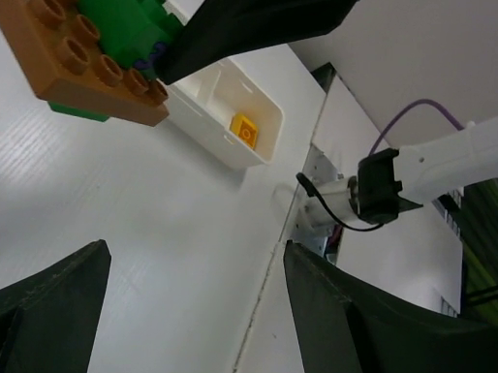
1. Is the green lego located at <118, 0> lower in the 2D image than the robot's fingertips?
No.
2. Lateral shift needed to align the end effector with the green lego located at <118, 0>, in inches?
From here, 0.9 inches left.
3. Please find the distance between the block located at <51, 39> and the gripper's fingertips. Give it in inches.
3.4 inches away.
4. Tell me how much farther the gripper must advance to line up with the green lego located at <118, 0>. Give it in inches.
Estimated 2.0 inches.
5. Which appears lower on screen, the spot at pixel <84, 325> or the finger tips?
In the picture, the spot at pixel <84, 325> appears lower than the finger tips.
